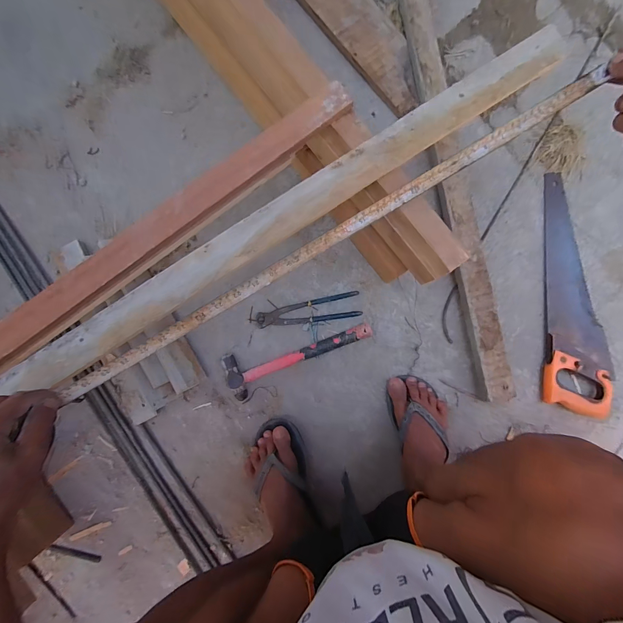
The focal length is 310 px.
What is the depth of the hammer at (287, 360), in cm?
65.0
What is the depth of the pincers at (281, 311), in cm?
67.0
